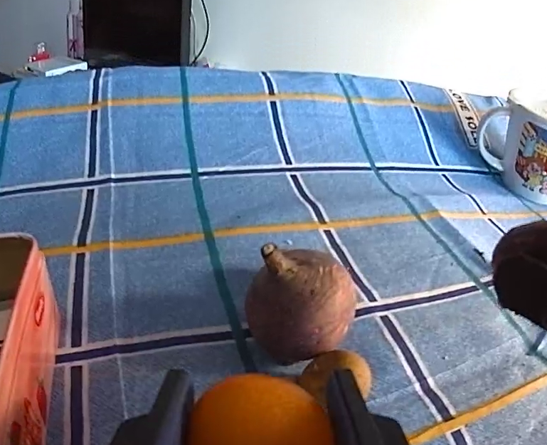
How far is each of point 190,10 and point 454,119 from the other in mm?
1286

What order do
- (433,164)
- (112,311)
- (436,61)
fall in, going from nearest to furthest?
(112,311) < (433,164) < (436,61)

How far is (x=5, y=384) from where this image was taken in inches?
4.40

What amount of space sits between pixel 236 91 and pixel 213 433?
1.071 feet

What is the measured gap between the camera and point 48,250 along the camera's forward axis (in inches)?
9.22

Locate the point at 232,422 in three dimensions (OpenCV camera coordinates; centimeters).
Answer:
(-1.0, 4.8, 9.6)

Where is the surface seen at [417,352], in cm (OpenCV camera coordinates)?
(7.2, 6.3, 20.1)

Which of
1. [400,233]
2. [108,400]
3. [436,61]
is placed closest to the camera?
[108,400]

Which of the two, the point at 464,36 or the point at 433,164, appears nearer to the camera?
the point at 433,164

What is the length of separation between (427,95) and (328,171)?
0.183m

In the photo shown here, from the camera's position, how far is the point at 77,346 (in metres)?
0.182

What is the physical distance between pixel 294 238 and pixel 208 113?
151 mm

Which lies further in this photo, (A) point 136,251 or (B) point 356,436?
(A) point 136,251

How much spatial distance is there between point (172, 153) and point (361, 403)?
272 millimetres

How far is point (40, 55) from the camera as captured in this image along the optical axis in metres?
2.007

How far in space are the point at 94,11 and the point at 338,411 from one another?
2107 mm

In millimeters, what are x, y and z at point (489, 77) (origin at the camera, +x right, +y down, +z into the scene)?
(585, -409, 1040)

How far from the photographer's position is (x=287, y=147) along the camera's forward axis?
362mm

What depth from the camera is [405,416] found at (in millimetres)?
169

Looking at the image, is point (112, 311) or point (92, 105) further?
point (92, 105)

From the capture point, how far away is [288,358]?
178 mm

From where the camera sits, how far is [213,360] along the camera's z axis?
186 mm

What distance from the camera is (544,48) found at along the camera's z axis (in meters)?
0.900
